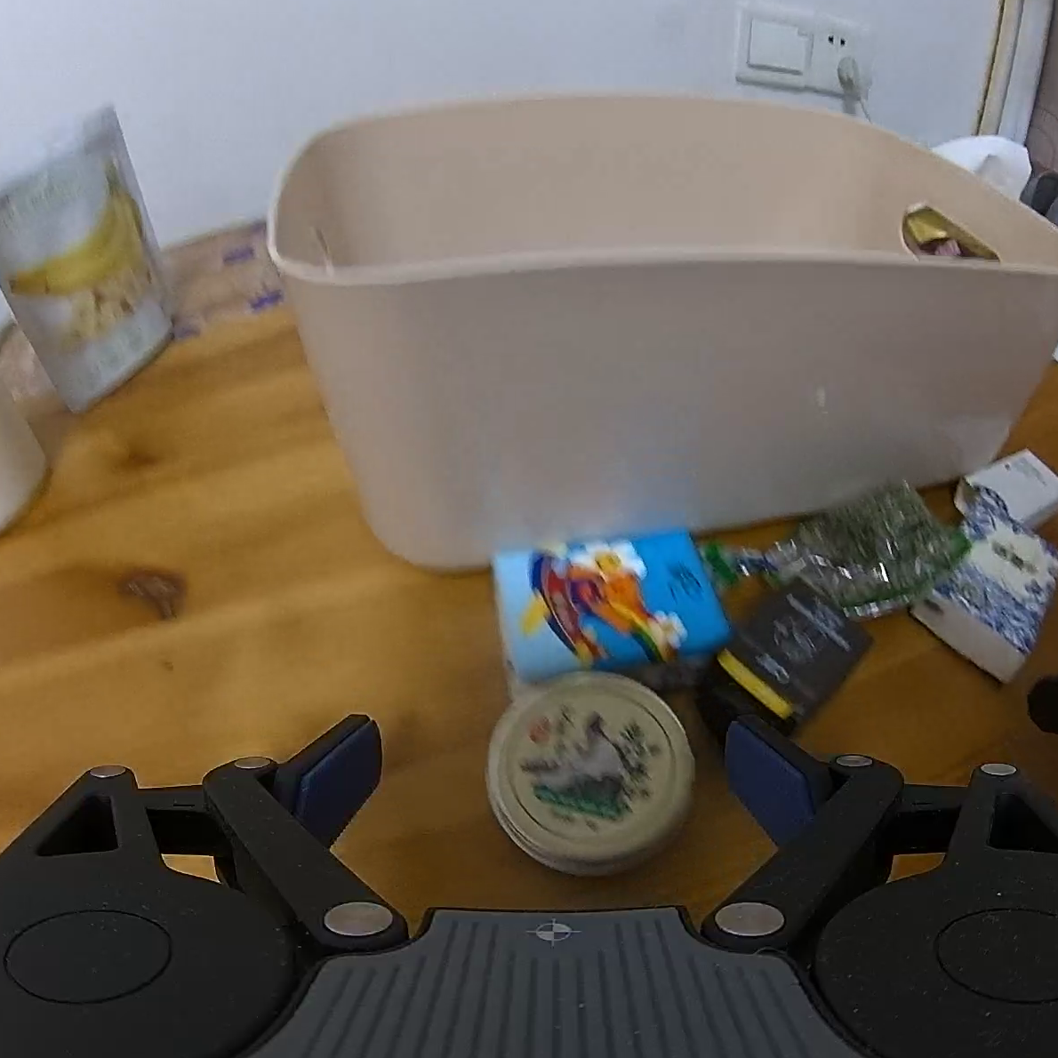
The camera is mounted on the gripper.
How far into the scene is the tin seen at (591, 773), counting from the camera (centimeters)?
approximately 16.2 centimeters
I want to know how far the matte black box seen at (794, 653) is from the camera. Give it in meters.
approximately 0.172 meters
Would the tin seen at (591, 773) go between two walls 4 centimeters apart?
nope
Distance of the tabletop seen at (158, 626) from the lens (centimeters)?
approximately 21.3 centimeters
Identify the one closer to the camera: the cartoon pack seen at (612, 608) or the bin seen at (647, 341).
the bin
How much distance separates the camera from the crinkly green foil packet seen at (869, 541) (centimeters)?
approximately 20.1 centimeters
